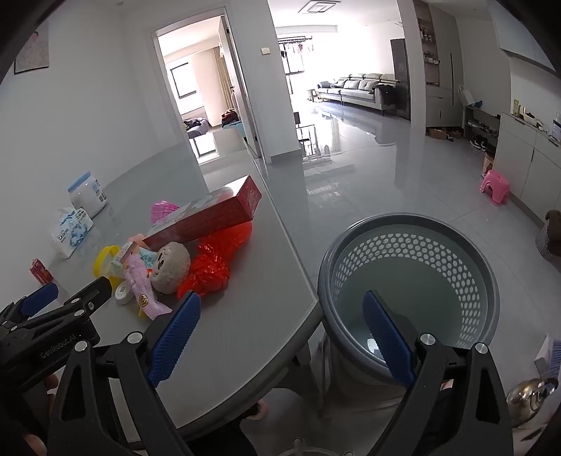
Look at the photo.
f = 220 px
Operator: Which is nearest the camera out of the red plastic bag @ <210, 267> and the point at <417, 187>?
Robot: The red plastic bag @ <210, 267>.
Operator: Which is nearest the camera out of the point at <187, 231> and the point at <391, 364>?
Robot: The point at <391, 364>.
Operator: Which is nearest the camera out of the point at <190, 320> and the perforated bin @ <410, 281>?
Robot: The point at <190, 320>.
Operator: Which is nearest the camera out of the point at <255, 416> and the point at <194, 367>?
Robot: The point at <194, 367>.
